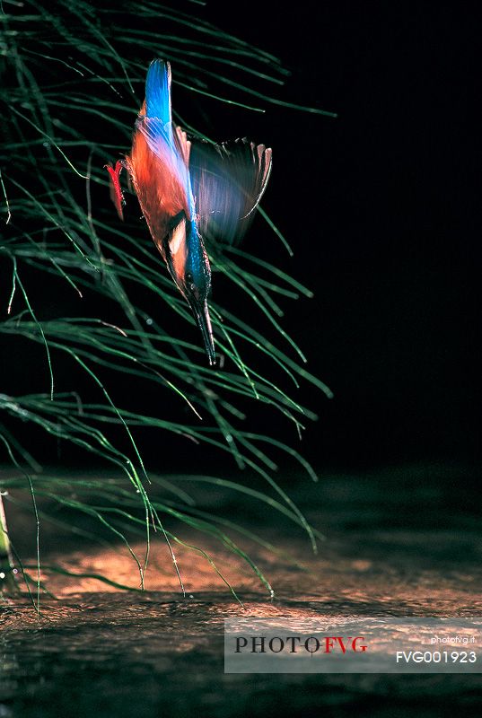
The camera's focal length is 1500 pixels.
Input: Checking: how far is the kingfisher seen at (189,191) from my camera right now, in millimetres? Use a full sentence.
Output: In camera coordinates, the kingfisher seen at (189,191) has a depth of 794 mm.
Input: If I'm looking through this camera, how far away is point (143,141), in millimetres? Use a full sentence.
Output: The camera depth at point (143,141) is 795 mm.
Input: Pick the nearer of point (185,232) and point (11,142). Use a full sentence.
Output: Of point (11,142) and point (185,232), the one nearer the lens is point (185,232).
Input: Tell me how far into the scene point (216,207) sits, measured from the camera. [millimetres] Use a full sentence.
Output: The camera is separated from point (216,207) by 831 mm.
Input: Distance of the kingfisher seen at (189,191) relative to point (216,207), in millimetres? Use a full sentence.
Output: The distance of point (216,207) from the kingfisher seen at (189,191) is about 40 mm.
